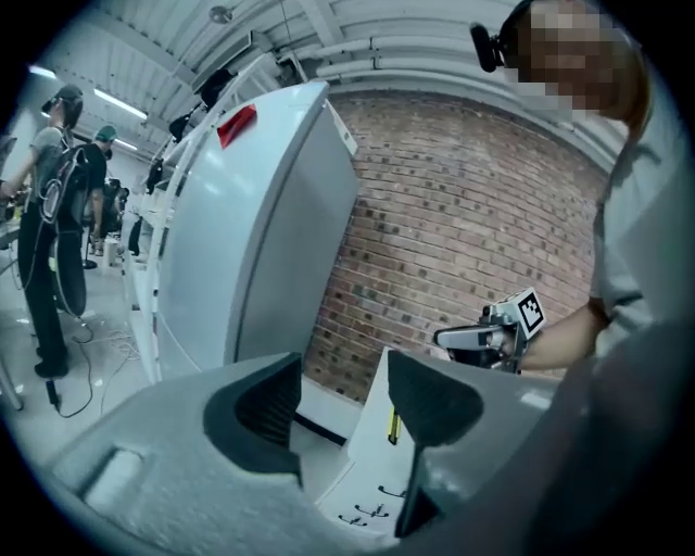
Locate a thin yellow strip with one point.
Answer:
(393, 428)

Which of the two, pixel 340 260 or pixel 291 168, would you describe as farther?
pixel 340 260

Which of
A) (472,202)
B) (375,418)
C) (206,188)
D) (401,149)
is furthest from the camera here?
(401,149)

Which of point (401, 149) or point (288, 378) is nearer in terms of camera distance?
point (288, 378)

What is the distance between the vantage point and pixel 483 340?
0.198 meters

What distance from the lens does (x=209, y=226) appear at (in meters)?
0.341

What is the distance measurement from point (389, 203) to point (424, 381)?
2.911 ft

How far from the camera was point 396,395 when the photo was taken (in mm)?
79

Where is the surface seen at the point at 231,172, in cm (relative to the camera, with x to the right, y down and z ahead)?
(-29.9, -26.5, 33.3)

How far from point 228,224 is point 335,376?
35.30 inches

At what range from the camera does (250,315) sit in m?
0.370

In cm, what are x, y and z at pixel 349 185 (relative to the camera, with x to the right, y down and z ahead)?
(0.9, -39.7, 68.0)

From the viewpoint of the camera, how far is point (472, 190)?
68.7 cm

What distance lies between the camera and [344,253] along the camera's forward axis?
2.860ft

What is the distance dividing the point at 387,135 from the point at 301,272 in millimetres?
1015

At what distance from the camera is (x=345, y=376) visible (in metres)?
0.826

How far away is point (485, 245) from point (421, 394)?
35.64 inches

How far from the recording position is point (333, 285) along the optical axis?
2.880 ft
